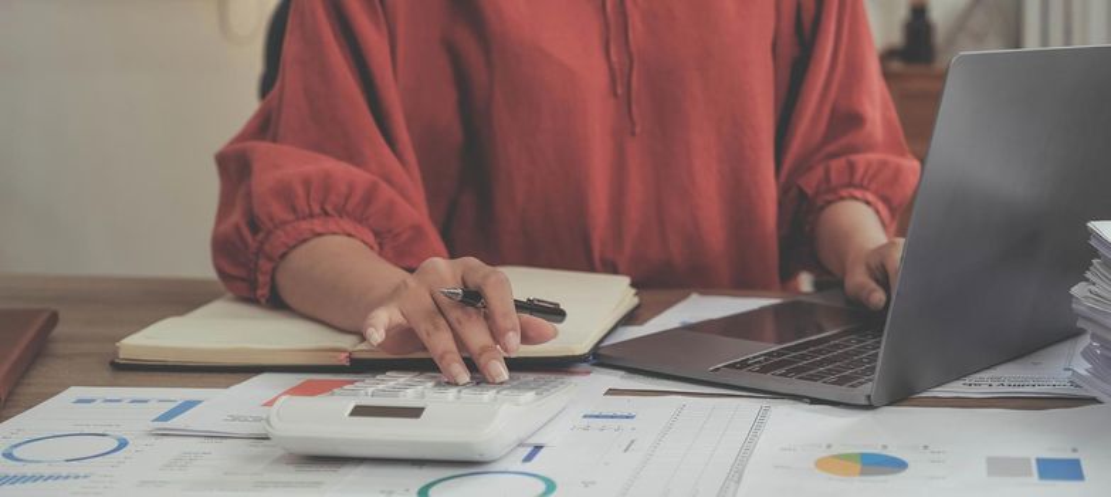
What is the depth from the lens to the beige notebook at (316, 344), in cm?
98.7
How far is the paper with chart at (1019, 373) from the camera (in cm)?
86.5
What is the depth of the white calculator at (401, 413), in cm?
70.1
